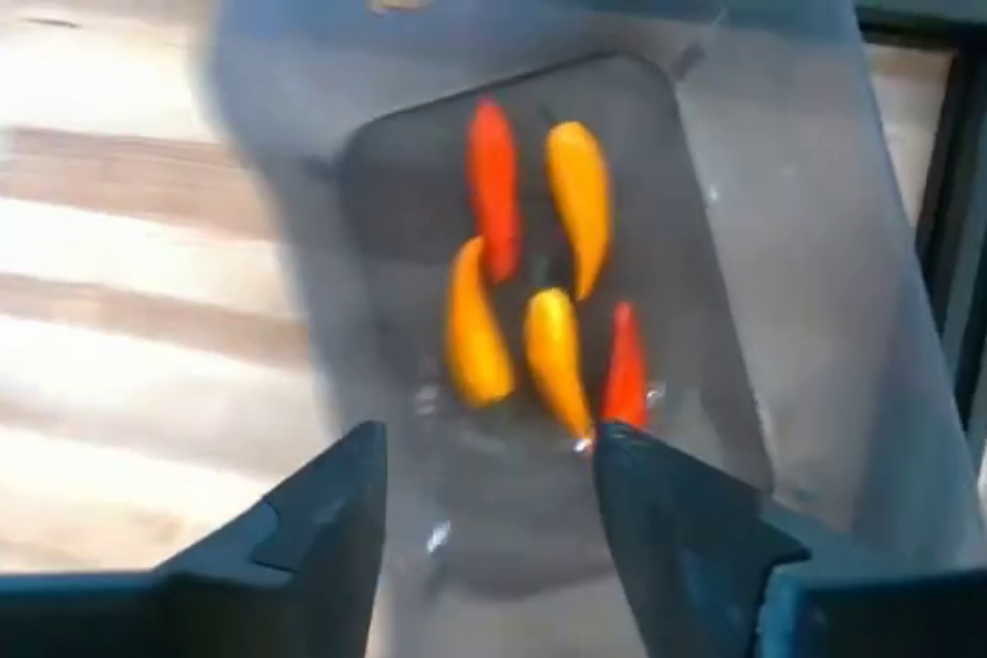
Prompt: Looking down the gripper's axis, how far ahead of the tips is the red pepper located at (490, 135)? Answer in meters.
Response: 0.121

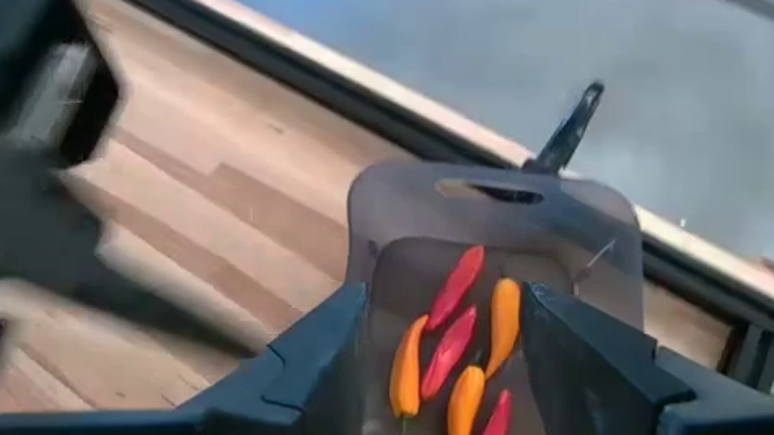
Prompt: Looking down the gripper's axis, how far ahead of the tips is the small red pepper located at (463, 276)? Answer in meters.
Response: 0.180

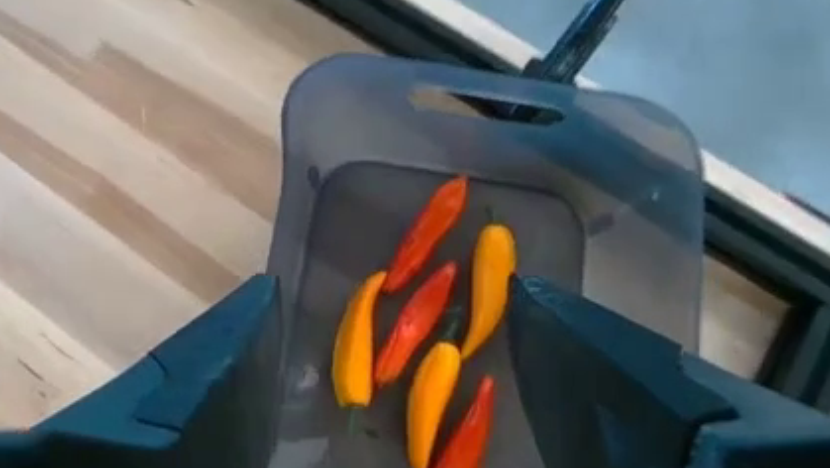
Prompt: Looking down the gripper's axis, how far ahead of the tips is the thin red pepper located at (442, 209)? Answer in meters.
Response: 0.159

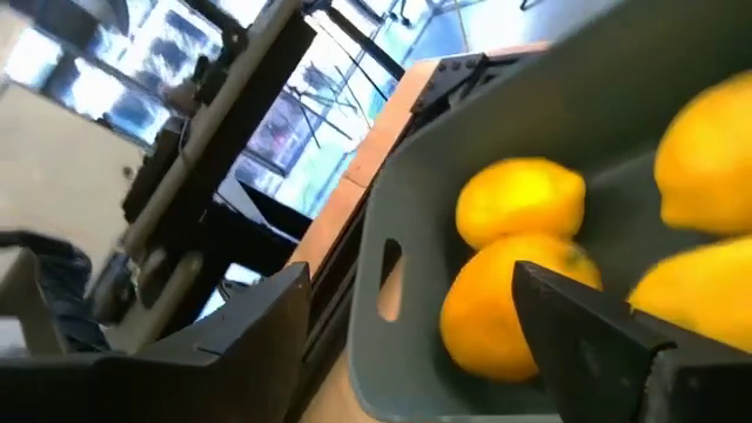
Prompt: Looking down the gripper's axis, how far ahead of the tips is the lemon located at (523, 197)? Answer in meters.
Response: 0.079

